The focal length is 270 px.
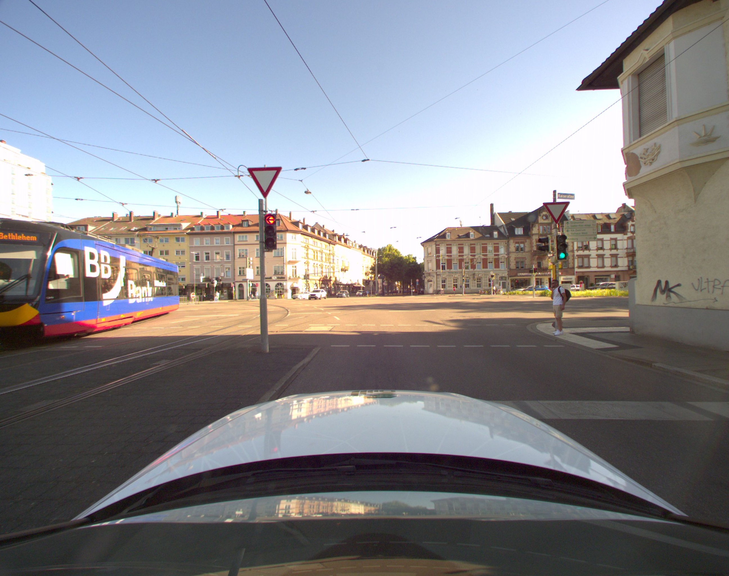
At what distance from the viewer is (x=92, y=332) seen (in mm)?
9517

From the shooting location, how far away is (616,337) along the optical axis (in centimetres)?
744

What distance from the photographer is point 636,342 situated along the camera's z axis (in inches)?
261

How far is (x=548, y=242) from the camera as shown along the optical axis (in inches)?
353

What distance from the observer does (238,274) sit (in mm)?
58478

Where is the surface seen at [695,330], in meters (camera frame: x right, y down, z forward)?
(7.31, 0.98, 6.13)

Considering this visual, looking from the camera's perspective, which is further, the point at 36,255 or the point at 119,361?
the point at 36,255

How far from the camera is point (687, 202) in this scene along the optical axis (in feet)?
20.5

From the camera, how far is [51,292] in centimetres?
737

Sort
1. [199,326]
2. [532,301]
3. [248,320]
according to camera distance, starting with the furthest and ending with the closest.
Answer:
1. [532,301]
2. [248,320]
3. [199,326]

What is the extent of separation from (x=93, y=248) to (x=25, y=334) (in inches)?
112

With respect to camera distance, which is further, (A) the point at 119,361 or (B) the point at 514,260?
(B) the point at 514,260

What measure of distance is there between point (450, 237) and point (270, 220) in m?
55.7

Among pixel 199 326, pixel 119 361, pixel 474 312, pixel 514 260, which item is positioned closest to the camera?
pixel 119 361

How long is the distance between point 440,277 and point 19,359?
56.3 meters

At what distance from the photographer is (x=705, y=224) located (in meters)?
5.96

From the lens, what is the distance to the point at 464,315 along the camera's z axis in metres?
14.0

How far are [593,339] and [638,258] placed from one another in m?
2.52

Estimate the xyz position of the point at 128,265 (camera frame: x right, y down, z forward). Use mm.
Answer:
(-9798, -834, 11103)

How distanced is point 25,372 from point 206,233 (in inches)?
2427

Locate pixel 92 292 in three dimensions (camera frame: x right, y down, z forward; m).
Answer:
(-8.73, 0.19, 8.60)

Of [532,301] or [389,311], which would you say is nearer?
[389,311]

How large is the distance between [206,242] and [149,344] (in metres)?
60.0
